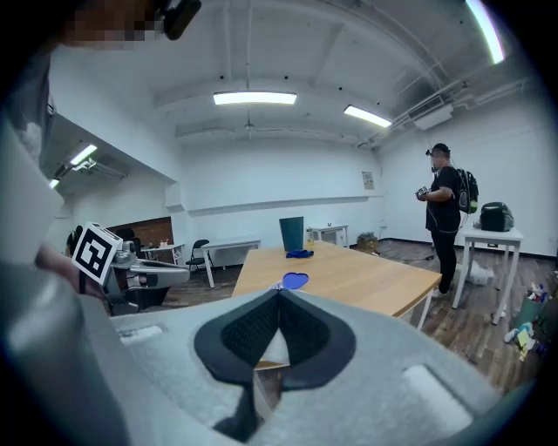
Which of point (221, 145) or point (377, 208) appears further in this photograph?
point (377, 208)

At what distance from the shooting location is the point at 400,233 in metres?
3.02

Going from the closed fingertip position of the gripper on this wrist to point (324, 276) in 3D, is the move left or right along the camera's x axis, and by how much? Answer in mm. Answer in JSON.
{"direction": "right", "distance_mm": 202}

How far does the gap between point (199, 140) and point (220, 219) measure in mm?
1912

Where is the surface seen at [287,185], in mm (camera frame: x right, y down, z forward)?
(139, -886, 2967)

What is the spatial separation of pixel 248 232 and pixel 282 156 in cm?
194.4

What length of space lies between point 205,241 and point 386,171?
209.92 inches

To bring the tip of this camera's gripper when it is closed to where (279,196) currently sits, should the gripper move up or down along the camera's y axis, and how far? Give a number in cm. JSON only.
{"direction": "up", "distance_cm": 66.4}

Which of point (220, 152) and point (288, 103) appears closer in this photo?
point (288, 103)

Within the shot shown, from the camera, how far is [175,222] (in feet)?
8.01

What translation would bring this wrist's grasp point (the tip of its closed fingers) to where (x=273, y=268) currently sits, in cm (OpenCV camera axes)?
(-3.9, 20.9, 62.4)

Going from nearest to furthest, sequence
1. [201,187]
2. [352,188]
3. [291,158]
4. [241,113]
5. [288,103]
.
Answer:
[288,103]
[241,113]
[201,187]
[291,158]
[352,188]

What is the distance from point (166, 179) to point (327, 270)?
309.7 cm

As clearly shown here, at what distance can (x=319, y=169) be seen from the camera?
312.3cm

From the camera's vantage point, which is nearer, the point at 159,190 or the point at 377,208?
the point at 159,190

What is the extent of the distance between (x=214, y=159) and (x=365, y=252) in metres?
4.18

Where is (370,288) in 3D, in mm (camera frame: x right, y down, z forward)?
(314, 230, 380)

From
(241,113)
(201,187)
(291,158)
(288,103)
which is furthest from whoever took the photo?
(291,158)

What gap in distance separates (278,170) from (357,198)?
2329 mm

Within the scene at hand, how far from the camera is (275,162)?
2902mm

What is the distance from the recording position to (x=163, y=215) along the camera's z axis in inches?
94.40

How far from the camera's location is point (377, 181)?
3.52 meters

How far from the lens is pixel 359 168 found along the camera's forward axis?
3.38 metres

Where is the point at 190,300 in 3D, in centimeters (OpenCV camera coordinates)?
(-131.2, 111.3, 151.8)

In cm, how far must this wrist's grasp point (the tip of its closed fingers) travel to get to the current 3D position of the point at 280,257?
87.4

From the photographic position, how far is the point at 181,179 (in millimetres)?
2465

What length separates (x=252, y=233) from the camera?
9.481ft
